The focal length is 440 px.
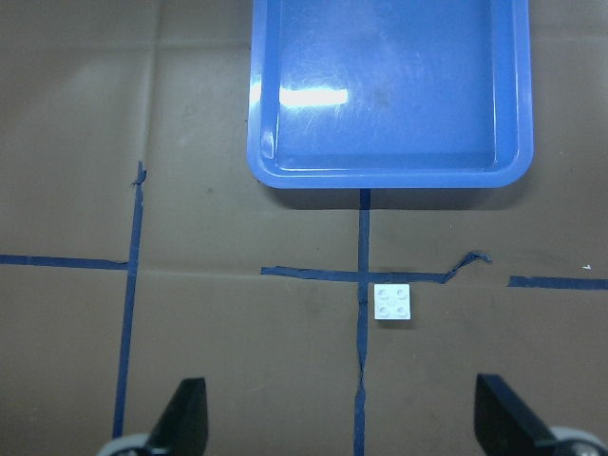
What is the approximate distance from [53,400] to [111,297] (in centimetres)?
12.1

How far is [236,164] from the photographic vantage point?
18.18 inches

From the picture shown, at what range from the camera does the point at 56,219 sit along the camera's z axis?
1.582 feet

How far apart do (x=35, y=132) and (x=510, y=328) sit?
54.2 cm

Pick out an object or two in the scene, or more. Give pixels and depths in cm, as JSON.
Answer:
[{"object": "tray", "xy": [389, 176], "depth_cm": 40.3}]

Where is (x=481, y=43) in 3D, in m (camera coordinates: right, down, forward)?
(0.176, -0.186, 0.442)

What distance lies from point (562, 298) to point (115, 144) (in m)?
0.477

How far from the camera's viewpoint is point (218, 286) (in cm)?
44.7

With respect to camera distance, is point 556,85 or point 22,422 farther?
point 22,422

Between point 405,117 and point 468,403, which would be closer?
point 468,403

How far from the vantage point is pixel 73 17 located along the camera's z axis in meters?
0.514

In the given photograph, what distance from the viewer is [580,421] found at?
0.386 meters

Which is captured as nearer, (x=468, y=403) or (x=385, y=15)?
(x=468, y=403)

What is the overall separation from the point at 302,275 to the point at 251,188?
0.104 metres

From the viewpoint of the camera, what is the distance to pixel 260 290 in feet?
1.447

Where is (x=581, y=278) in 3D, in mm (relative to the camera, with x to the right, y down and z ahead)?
(251, 46, 402)

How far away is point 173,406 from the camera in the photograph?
12.6 centimetres

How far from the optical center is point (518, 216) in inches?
16.40
